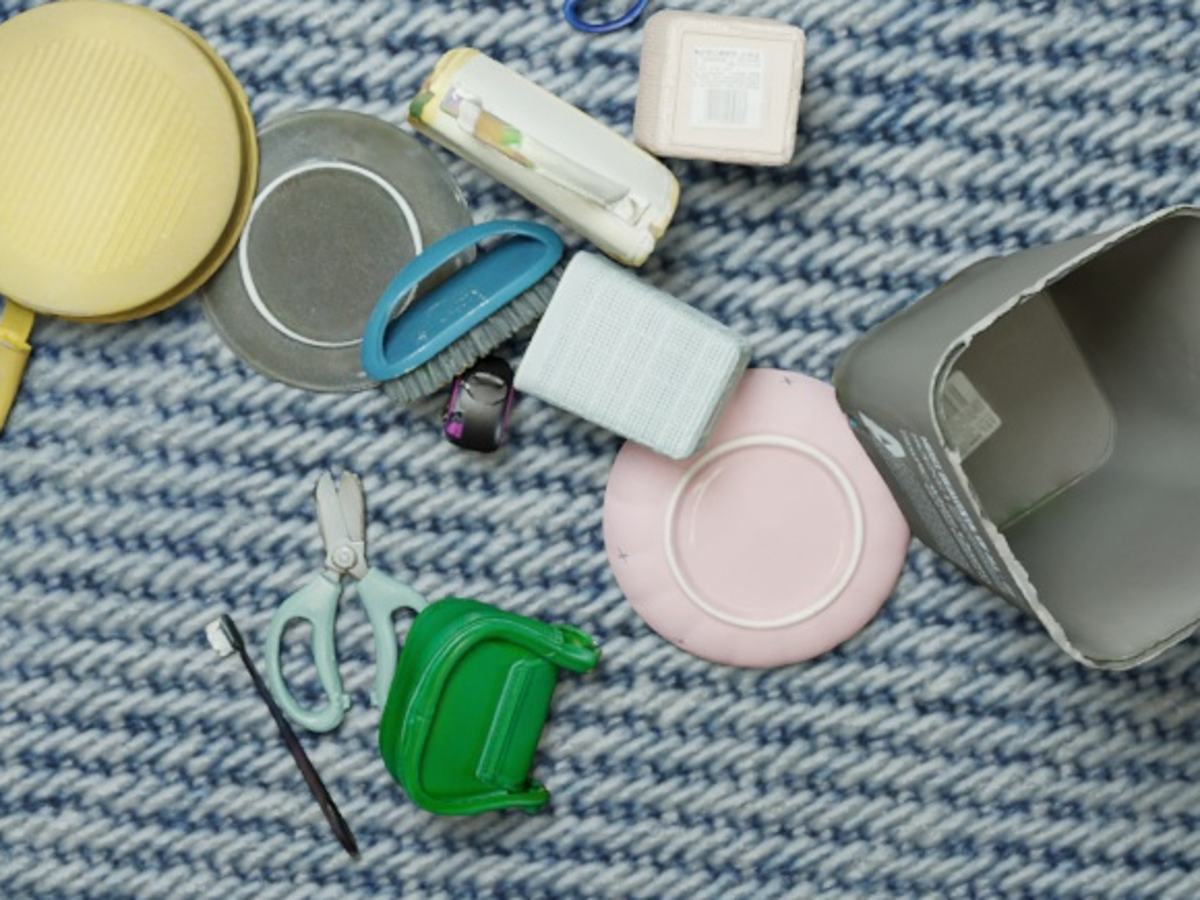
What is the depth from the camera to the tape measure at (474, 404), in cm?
116.2
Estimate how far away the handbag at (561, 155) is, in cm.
108.3
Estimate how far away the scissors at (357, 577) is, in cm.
120.1
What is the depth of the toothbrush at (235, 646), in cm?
121.5
